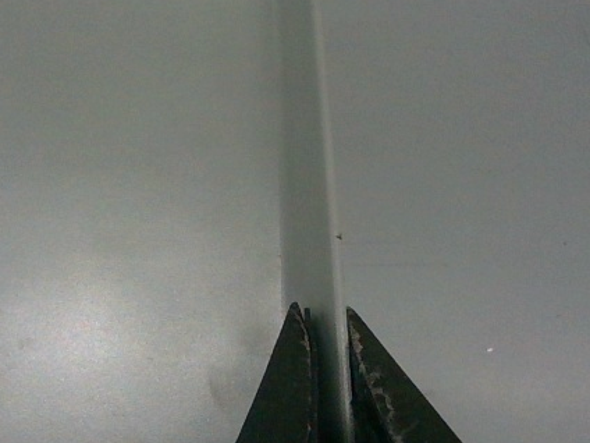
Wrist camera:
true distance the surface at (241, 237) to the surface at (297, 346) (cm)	3.4
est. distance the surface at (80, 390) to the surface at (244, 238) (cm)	4.2
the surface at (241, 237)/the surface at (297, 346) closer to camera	surface at (297, 346)
